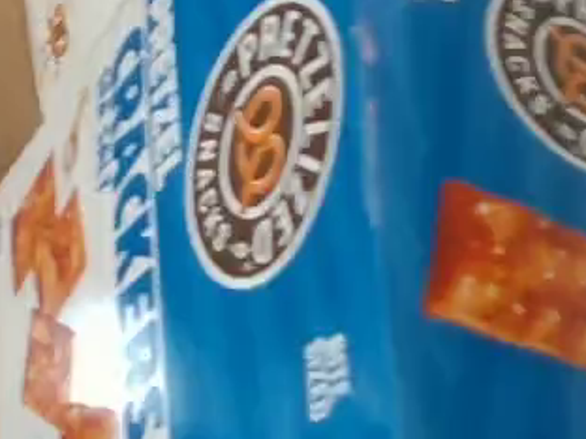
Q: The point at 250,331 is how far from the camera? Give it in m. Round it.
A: 0.21
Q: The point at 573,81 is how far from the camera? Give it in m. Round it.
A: 0.21
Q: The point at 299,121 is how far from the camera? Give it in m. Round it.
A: 0.21
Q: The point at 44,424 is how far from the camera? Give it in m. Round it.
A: 0.30
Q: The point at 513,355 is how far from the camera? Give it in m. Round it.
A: 0.18
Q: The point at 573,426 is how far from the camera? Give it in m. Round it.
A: 0.18
